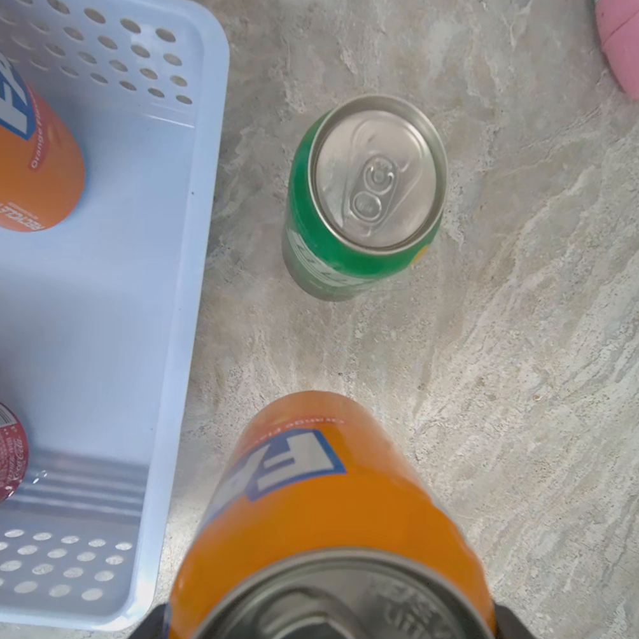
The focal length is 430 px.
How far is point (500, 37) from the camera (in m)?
0.279
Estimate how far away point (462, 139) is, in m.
0.281
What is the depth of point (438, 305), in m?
0.287
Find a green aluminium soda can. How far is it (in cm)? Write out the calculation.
Pixel: (369, 169)
Edge pixels: (288, 190), (442, 207)
Size in pixels = √((442 - 288)² + (207 - 190)²) = 155 px
Physical size ≈ 6.1 cm
Depth = focal length × physical size / size in pixels = 430 × 6.1 / 155 = 16.9 cm
